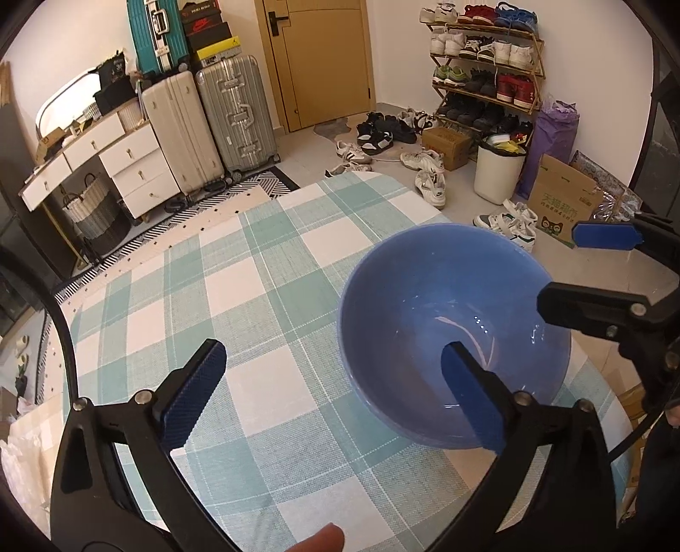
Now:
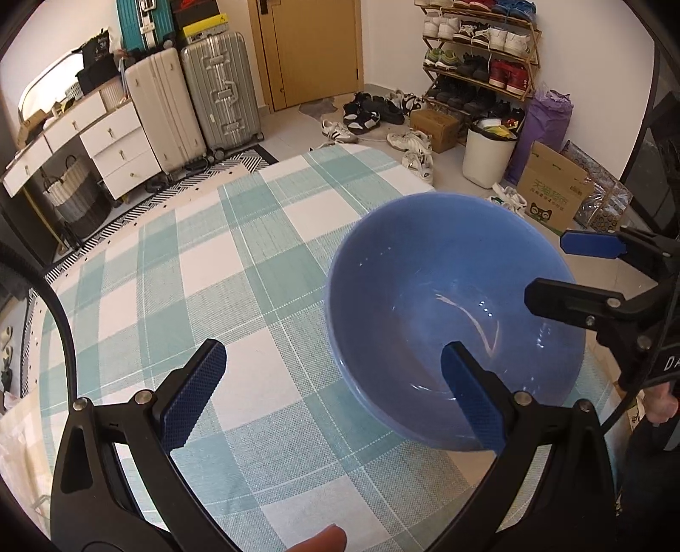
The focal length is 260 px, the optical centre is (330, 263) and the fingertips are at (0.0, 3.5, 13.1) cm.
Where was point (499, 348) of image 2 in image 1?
[494, 361]
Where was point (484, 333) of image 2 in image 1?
[481, 348]
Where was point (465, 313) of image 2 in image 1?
[464, 331]
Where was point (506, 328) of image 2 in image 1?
[505, 343]
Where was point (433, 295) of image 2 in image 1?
[437, 314]
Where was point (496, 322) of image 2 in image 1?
[491, 338]
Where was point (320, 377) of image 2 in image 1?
[334, 388]
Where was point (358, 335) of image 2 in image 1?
[367, 351]
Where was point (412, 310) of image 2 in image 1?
[418, 328]
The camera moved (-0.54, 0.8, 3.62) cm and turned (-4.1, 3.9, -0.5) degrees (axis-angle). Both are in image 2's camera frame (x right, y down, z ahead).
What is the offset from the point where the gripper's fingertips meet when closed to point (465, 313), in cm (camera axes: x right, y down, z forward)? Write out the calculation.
Match in image 1: (464, 331)
Lens distortion: too large to triangulate
Depth by eye ≈ 24.4 cm
Right of the camera ≈ 14.1 cm
Down from the camera ≈ 5.3 cm
Offset = (right, down, depth) − fingertips = (14.1, 5.3, 24.4) − (0.0, 3.5, 13.1) = (14.1, 1.8, 11.3) cm
Between the fingers? no
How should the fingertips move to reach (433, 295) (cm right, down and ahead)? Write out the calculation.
Match in image 1: (437, 314)
Lens distortion: too large to triangulate
Depth by eye ≈ 25.8 cm
Right of the camera ≈ 10.8 cm
Down from the camera ≈ 3.3 cm
Offset = (right, down, depth) − fingertips = (10.8, 3.3, 25.8) − (0.0, 3.5, 13.1) = (10.8, -0.2, 12.7) cm
Between the fingers? no
